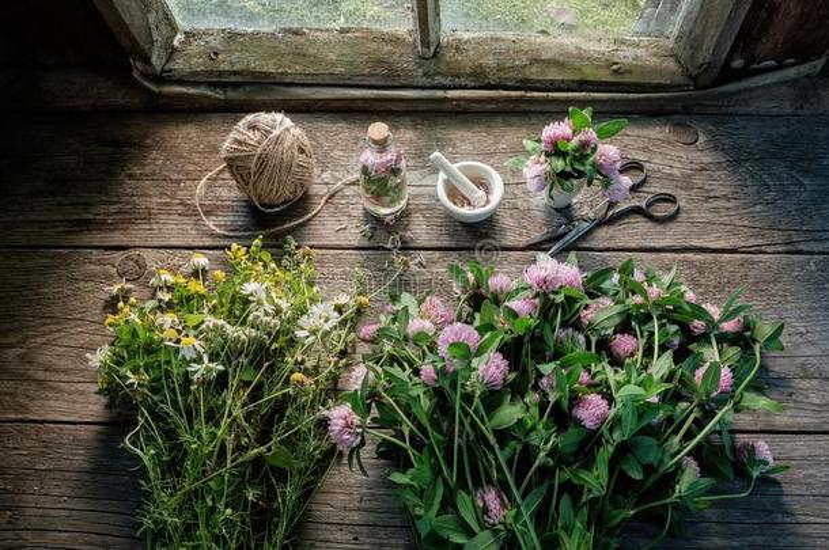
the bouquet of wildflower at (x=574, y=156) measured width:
3.6 inches
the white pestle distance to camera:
31.5 inches
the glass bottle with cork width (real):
1.5 inches
